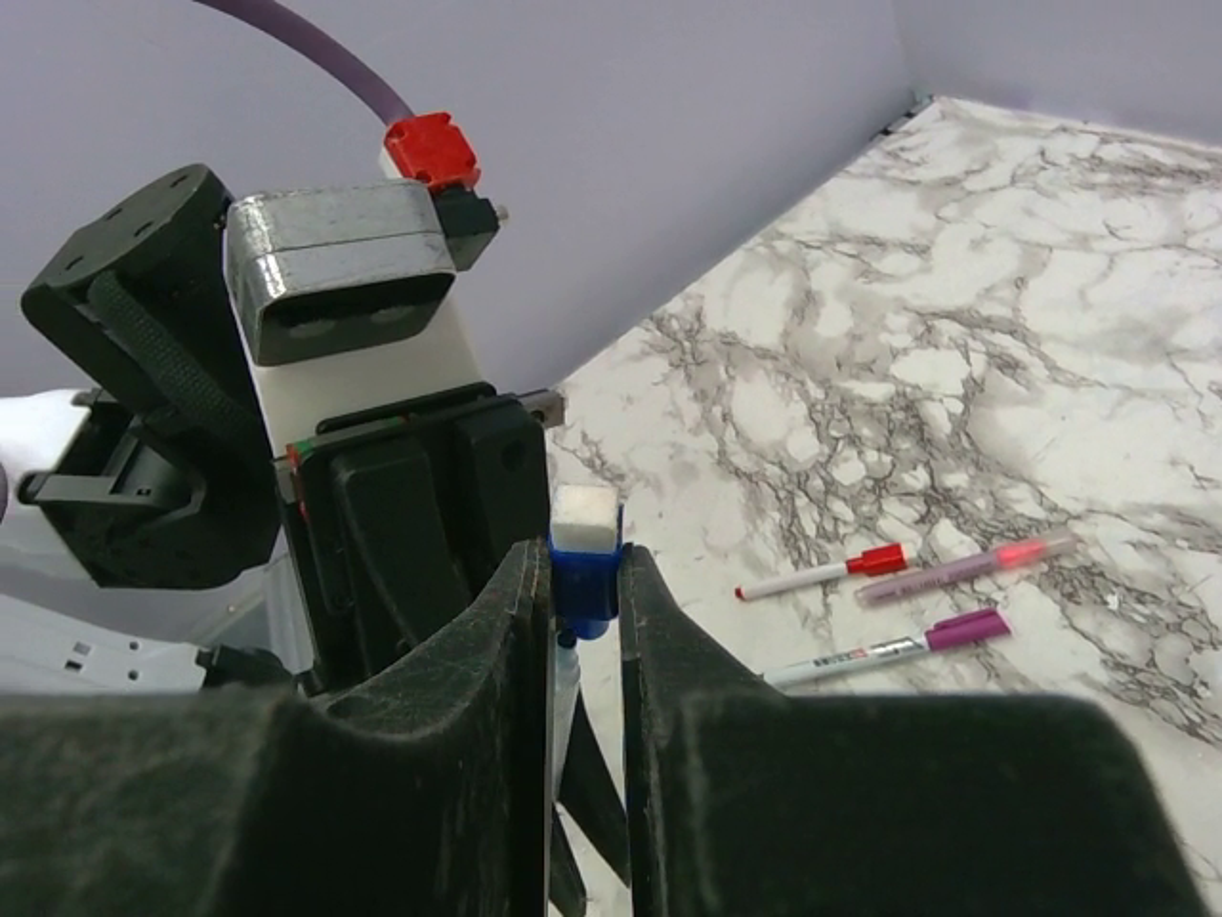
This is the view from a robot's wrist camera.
If the camera were focused on the small blue pen cap at (587, 514), would switching to the red cap at (875, 562) mean focusing nearer? no
Should the operator aim the camera further left or right to frame the purple cap at (978, 625) in the middle? right
If the two were slid sideways, each keeping its distance from the camera, until they overlapped in the picture, which of the small blue pen cap at (587, 514) or the purple cap at (978, 625) would be on top? the small blue pen cap
If the arm swaps the places of the small blue pen cap at (587, 514) and the purple cap at (978, 625), which way does the purple cap at (978, 625) travel in the image, right or left? left
Which way, left or right in the camera's view, would the red cap at (875, 562) move if kicked on the side turned toward the small blue pen cap at (587, 514)? right
